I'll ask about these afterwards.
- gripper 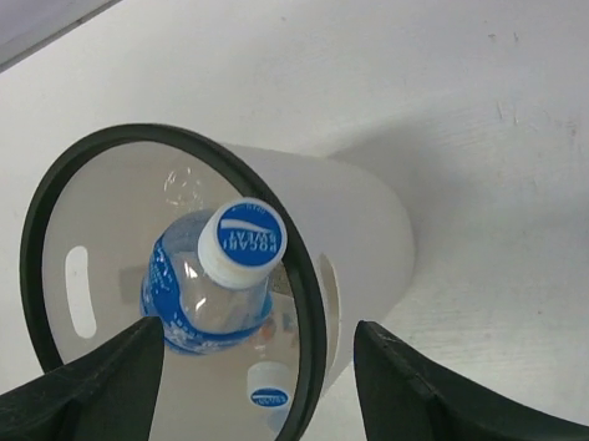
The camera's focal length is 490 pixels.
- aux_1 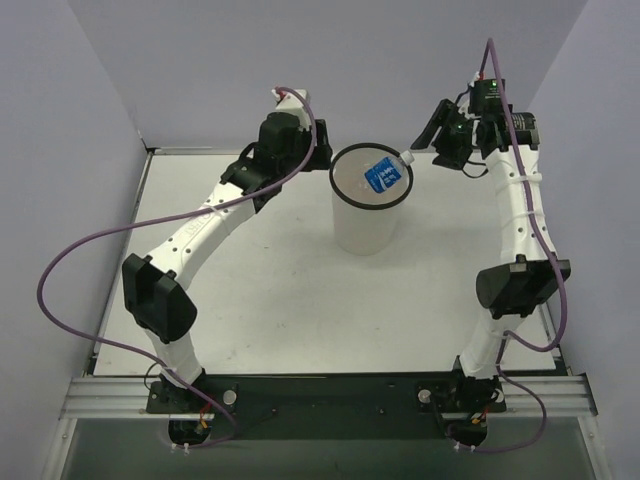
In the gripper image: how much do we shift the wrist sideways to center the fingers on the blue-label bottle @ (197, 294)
left 2.6 cm
